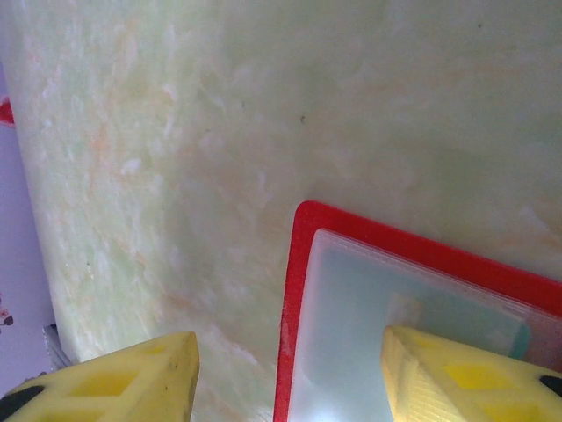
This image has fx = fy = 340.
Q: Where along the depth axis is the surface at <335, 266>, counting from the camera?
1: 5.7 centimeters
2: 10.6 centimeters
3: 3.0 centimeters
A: 2: 10.6 centimeters
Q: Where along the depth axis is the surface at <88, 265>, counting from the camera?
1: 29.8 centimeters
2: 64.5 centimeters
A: 1: 29.8 centimeters
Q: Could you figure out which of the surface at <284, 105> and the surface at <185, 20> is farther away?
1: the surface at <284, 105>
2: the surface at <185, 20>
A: 2: the surface at <185, 20>
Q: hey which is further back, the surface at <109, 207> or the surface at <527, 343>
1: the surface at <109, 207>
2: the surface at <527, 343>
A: 1: the surface at <109, 207>
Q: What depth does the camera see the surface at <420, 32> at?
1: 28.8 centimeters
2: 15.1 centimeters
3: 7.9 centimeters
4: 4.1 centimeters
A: 3: 7.9 centimeters
